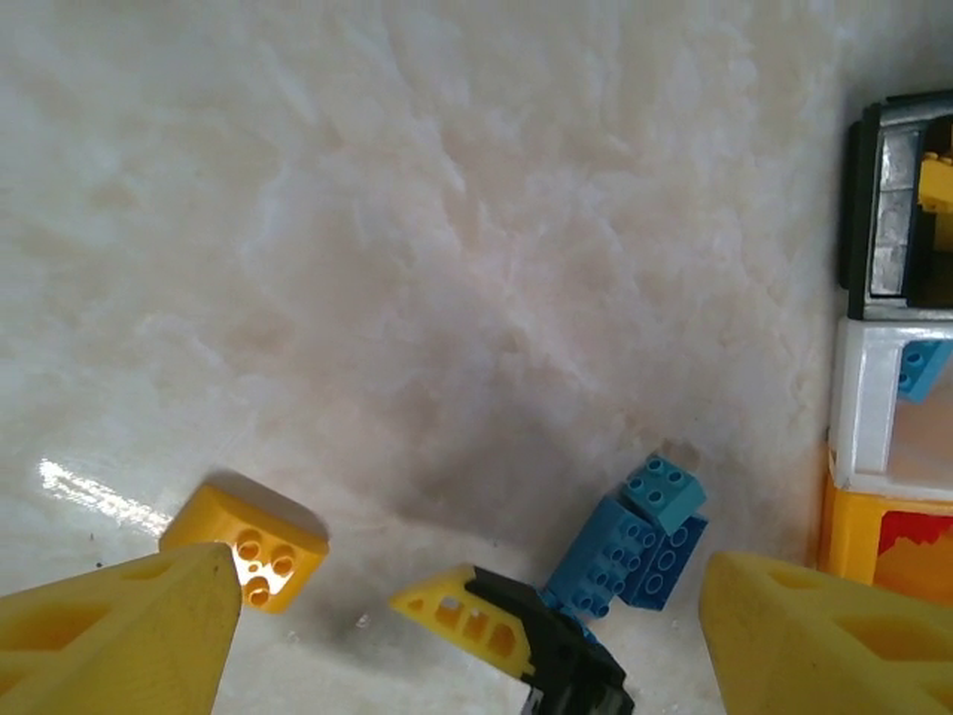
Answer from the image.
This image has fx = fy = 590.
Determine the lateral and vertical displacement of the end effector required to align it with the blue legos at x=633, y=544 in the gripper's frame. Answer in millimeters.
To line the gripper up with the blue legos at x=633, y=544 in its own frame, it should move 93 mm to the right and 167 mm down.

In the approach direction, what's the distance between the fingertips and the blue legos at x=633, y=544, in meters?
That'd be 0.18 m.

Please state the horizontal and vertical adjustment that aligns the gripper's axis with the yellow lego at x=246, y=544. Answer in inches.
It's 4 in to the left and 4 in down in the gripper's frame.

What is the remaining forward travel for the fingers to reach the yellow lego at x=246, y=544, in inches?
Roughly 4 in.

